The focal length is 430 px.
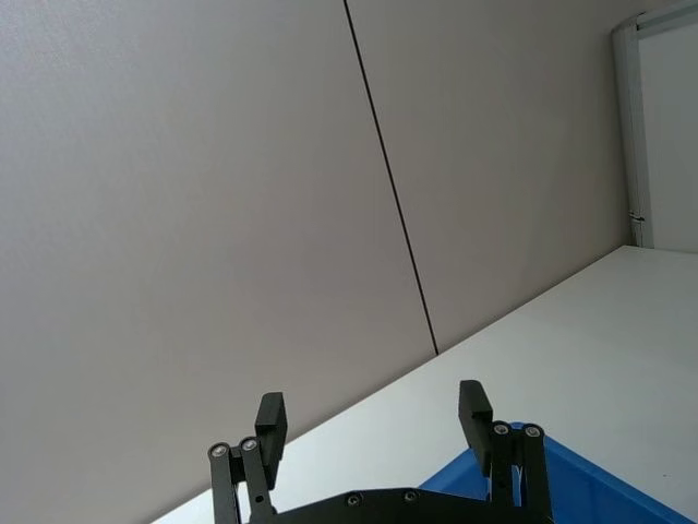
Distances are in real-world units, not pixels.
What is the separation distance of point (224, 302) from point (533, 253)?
0.472 meters

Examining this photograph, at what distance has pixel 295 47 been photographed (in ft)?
1.534

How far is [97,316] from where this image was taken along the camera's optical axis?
16.57 inches

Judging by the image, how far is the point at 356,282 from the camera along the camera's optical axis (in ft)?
1.775

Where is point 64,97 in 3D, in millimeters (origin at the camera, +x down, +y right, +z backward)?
(-143, -259, -385)

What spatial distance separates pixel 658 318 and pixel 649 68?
373 mm

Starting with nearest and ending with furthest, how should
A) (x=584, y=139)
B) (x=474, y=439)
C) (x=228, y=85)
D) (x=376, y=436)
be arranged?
(x=474, y=439)
(x=228, y=85)
(x=376, y=436)
(x=584, y=139)

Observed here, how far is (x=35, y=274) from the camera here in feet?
1.292

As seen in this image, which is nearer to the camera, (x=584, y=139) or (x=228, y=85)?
(x=228, y=85)

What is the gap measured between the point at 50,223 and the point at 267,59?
268mm

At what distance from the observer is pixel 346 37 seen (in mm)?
491

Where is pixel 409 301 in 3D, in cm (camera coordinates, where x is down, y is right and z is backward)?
(6.2, 7.9, -58.1)

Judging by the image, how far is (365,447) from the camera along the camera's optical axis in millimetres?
475

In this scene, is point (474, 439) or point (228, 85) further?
point (228, 85)

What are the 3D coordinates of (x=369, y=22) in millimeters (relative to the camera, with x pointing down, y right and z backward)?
(-273, 21, -500)

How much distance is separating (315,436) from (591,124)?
0.628 m

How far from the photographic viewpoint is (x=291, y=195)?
0.490 m

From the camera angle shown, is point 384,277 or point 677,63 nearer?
point 384,277

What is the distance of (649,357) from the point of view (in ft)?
1.581

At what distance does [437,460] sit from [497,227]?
1.123 feet

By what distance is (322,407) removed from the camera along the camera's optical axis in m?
0.545

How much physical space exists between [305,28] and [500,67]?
28.3cm

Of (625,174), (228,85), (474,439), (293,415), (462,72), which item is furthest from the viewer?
(625,174)
